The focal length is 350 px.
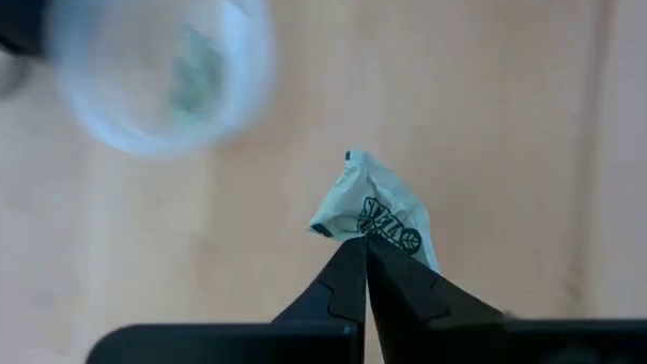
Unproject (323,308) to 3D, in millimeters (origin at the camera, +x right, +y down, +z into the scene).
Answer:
(0, 23, 62)

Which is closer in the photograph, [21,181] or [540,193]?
[540,193]

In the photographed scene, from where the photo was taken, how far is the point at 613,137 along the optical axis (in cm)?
15.0

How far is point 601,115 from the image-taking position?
0.497 feet

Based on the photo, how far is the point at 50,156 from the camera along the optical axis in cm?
24.7

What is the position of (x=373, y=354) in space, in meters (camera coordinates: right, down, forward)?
(0.027, 0.091, 0.180)

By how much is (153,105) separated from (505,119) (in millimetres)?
205

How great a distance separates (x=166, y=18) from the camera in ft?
0.719

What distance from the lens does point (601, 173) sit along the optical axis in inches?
5.96

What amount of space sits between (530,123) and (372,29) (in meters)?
0.091

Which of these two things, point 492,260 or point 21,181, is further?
point 21,181

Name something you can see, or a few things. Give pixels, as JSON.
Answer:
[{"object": "clear cup", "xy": [155, 75]}]

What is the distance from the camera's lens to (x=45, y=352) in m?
0.247

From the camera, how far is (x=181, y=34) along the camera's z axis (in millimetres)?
214

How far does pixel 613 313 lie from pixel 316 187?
15.0cm

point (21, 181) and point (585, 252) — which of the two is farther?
point (21, 181)

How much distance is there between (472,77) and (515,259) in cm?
9.0

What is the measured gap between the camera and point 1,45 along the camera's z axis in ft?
0.714
